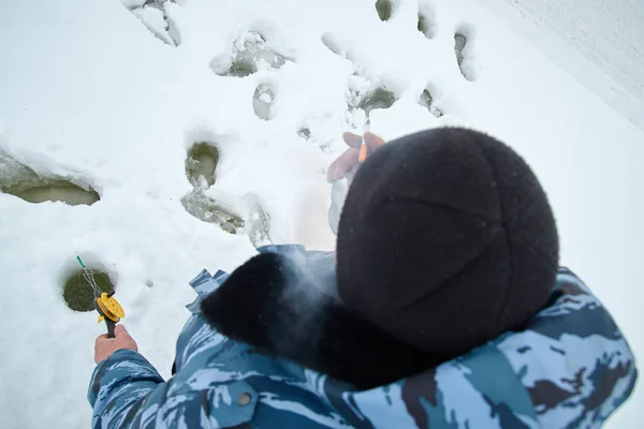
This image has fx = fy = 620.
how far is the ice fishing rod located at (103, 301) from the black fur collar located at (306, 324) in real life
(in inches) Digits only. 22.7
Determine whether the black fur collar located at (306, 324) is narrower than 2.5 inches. No.
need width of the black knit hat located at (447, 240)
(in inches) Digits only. 9.1
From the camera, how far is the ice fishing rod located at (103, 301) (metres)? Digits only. 1.169
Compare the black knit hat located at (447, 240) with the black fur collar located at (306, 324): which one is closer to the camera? black knit hat
